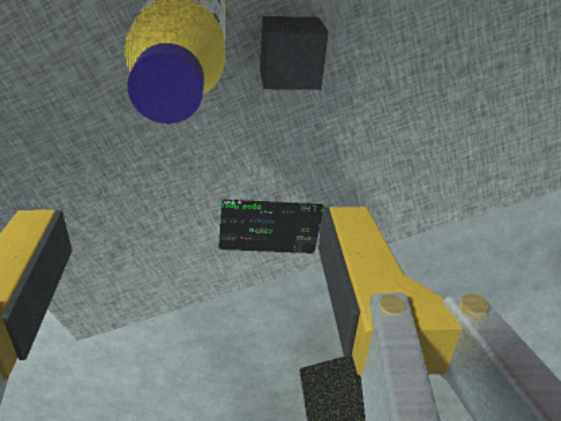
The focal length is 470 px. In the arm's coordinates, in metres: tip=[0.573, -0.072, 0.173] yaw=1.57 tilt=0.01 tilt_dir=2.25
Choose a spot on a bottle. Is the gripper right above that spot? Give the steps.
Bottle: pixel (175, 47)
Going straight down, the gripper lands at: (207, 79)
Error right in the picture: about -0.012 m
Error up in the picture: about 0.019 m
Picture right, in the arm's axes = (cos(yaw), sin(yaw)) = (cos(1.57), sin(1.57)) = (0.001, 1.000)
Picture up, in the arm's axes = (-sin(yaw), cos(yaw)) = (-1.000, 0.001)
Move = error right * picture right + error up * picture up = -0.012 * (0.001, 1.000) + 0.019 * (-1.000, 0.001) = (-0.019, -0.012) m
Target = tip + move = (0.573, -0.072) + (-0.019, -0.012) = (0.554, -0.084) m
Distance to move = sqrt((-0.019)^2 + (-0.012)^2) = 0.022 m
Lined up (within 0.02 m)? 0.022 >= 0.02, so no
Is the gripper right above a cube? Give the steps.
Cube: pixel (293, 53)
Going straight down, the gripper lands at: (207, 79)
Error right in the picture: about 0.049 m
Error up in the picture: about -0.014 m (as if seen from straight overhead; perspective puts the point's pixel above the landing spot)
Picture right, in the arm's axes = (cos(yaw), sin(yaw)) = (cos(1.57), sin(1.57)) = (0.001, 1.000)
Picture up, in the arm's axes = (-sin(yaw), cos(yaw)) = (-1.000, 0.001)
Move = error right * picture right + error up * picture up = 0.049 * (0.001, 1.000) + (-0.014) * (-1.000, 0.001) = (0.014, 0.049) m
Target = tip + move = (0.573, -0.072) + (0.014, 0.049) = (0.587, -0.023) m
Distance to move = sqrt(0.014^2 + 0.049^2) = 0.051 m
Lined up (within 0.02 m)? 0.051 >= 0.02, so no
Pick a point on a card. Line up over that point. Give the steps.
Card: pixel (270, 226)
Going straight down, the gripper lands at: (207, 79)
Error right in the picture: about 0.043 m
Error up in the picture: about -0.176 m
Picture right, in the arm's axes = (cos(yaw), sin(yaw)) = (cos(1.57), sin(1.57)) = (0.001, 1.000)
Picture up, in the arm's axes = (-sin(yaw), cos(yaw)) = (-1.000, 0.001)
Move = error right * picture right + error up * picture up = 0.043 * (0.001, 1.000) + (-0.176) * (-1.000, 0.001) = (0.176, 0.043) m
Target = tip + move = (0.573, -0.072) + (0.176, 0.043) = (0.749, -0.029) m
Distance to move = sqrt(0.176^2 + 0.043^2) = 0.181 m
Lined up to begin with (within 0.02 m)? 0.181 >= 0.02, so no
